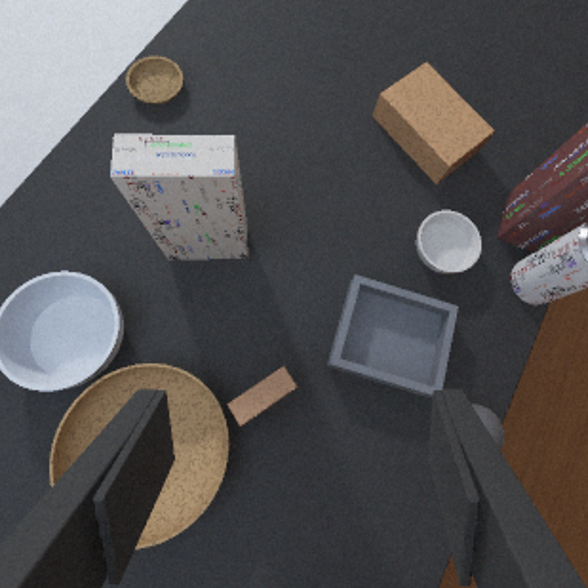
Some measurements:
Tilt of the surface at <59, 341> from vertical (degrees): 90°
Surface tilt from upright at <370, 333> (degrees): 90°
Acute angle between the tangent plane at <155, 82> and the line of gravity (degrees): 90°
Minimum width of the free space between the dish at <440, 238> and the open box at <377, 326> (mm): 34 millimetres
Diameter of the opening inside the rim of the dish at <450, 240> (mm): 64 millimetres
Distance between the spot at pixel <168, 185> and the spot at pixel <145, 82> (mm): 284 millimetres
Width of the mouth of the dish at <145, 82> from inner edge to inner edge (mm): 55 millimetres
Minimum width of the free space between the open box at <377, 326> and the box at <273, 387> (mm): 42 millimetres
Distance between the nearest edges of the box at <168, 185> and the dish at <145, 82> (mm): 150 millimetres
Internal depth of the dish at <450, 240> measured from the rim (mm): 21 millimetres
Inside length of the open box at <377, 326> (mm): 94 millimetres
